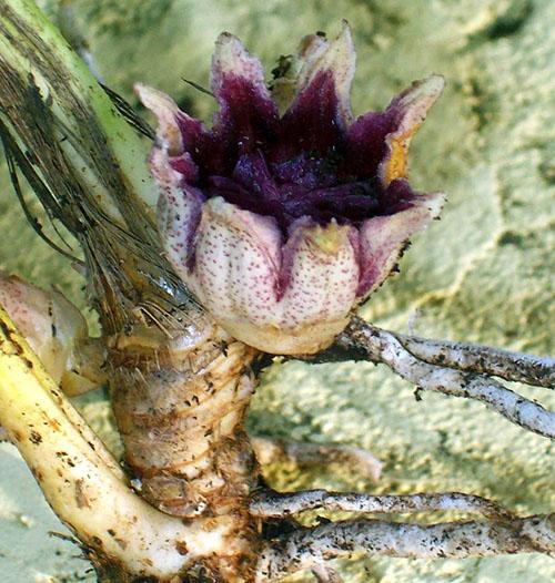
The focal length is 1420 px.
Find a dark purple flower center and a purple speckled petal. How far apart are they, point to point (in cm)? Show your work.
Dark purple flower center: pixel (292, 155), depth: about 11.5 cm
Purple speckled petal: pixel (236, 263), depth: about 10.6 cm
Offset in the image plane: about 1.0 cm
Depth offset = 11.5 - 10.6 = 0.9 cm
Straight-line distance = sqrt(offset in the image plane^2 + depth offset^2) = sqrt(1.0^2 + 0.9^2) = 1.3 cm
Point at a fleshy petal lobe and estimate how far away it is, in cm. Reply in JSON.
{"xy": [407, 124], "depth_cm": 11.0}
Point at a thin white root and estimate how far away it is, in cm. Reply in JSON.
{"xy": [372, 503], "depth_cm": 12.5}
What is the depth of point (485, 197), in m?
0.16
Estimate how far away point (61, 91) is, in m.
0.12
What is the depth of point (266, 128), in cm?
11.5
